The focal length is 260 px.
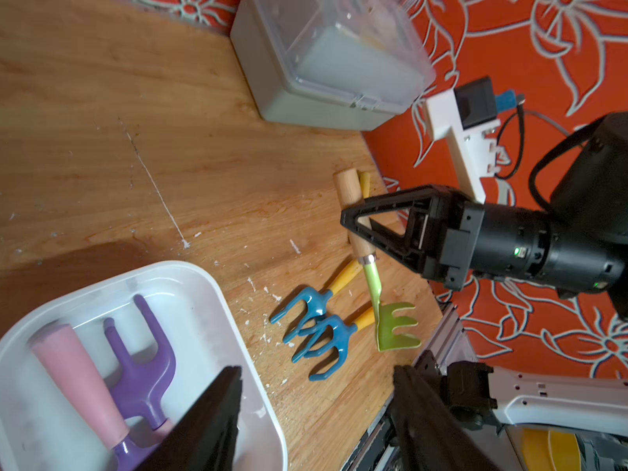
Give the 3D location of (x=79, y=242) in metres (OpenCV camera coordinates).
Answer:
(-0.240, 0.006, 0.270)

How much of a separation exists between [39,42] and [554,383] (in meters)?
0.825

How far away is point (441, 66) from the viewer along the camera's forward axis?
0.642 metres

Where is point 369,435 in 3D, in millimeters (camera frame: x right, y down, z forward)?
(90, 302, 435)

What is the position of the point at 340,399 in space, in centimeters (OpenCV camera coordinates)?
(4.1, 23.6, 41.4)

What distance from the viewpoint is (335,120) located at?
596 millimetres

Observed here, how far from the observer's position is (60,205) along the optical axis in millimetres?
270

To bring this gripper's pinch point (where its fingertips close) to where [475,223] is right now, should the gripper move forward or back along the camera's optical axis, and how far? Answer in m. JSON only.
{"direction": "forward", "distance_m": 0.103}

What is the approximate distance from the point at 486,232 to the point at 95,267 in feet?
1.204

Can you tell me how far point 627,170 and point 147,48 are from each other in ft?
1.817

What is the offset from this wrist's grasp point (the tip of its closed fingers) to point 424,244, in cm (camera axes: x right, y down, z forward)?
(9.5, -4.1, 13.2)

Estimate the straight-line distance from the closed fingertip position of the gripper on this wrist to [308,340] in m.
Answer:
0.331

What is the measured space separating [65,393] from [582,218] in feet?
1.342

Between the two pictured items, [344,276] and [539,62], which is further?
[539,62]

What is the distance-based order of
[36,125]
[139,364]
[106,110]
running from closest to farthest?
1. [139,364]
2. [36,125]
3. [106,110]

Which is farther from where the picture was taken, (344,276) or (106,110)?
(344,276)

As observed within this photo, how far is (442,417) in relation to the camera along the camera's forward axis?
0.071 m

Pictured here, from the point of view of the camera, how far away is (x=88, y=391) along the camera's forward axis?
217 millimetres

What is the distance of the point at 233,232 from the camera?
387 mm

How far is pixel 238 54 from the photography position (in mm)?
505

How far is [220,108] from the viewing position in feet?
1.461

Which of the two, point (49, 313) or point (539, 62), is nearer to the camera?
point (49, 313)

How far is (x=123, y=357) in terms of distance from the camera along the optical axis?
0.810 feet

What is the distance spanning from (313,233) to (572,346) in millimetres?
653

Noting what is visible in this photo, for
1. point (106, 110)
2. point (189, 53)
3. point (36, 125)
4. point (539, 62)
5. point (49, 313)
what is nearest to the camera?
point (49, 313)

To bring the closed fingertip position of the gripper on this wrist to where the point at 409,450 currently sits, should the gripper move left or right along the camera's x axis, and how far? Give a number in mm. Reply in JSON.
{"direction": "right", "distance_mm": 29}

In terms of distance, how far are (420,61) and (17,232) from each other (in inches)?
27.06
